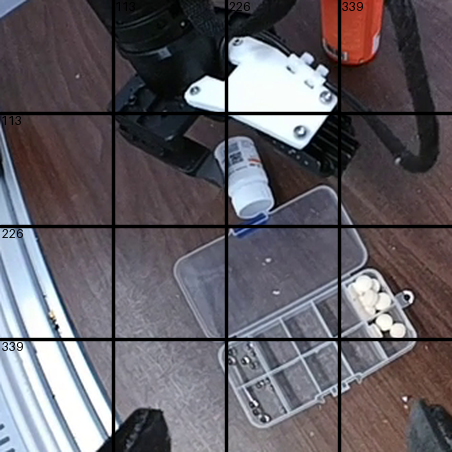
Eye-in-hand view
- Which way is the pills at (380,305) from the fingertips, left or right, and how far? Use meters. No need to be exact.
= right 0.07
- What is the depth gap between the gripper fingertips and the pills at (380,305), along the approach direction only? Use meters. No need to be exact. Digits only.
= 0.19
